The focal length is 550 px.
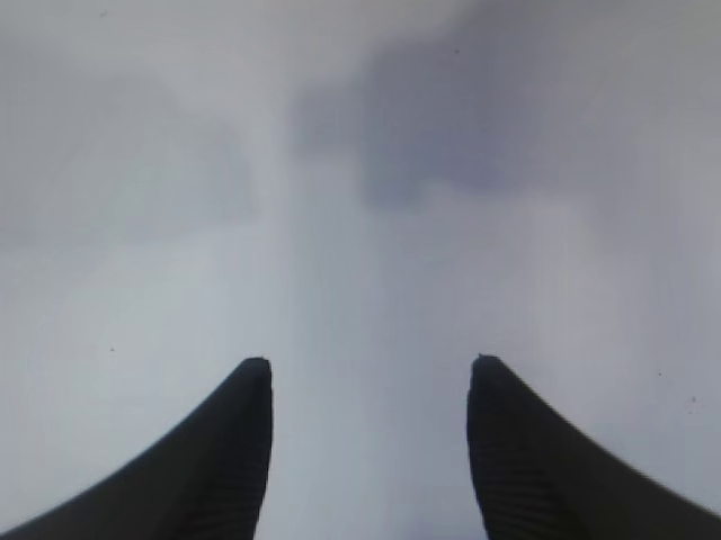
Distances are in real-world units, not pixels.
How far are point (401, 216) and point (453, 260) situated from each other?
0.029 metres

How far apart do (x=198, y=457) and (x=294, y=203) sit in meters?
0.144

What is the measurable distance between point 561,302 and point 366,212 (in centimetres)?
9.2

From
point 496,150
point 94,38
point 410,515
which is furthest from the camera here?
point 410,515

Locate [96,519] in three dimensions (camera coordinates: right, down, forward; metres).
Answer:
(-0.031, 0.031, 0.065)

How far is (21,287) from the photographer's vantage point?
0.208 meters

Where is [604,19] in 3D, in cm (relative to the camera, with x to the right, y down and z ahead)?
(9.5, -9.1, 21.9)

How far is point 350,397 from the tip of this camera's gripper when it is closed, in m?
0.115

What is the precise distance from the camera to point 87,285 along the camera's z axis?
0.211 m

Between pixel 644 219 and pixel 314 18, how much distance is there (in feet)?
0.517

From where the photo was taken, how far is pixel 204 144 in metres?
0.208

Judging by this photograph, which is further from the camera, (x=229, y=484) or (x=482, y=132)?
(x=482, y=132)

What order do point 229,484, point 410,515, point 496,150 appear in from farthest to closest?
1. point 410,515
2. point 496,150
3. point 229,484

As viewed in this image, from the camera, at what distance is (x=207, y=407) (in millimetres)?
95

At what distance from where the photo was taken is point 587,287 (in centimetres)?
23.7

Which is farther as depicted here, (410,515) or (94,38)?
(410,515)

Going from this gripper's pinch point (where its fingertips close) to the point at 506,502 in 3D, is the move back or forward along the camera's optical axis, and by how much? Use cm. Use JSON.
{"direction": "back", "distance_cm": 2.5}

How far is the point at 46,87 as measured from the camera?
198 mm

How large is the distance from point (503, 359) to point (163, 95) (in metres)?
0.171

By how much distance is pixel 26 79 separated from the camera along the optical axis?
19.7 centimetres

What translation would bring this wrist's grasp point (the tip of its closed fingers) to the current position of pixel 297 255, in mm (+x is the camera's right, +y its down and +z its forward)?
(-27, -30, 98)

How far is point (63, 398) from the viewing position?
0.217m

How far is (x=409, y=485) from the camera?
242mm

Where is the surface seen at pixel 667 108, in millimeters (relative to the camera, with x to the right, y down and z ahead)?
(125, -58, 228)

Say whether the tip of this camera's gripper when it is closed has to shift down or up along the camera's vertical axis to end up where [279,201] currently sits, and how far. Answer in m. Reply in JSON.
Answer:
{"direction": "up", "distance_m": 0.051}

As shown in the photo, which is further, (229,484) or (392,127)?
(392,127)

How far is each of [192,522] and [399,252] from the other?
16.2 cm
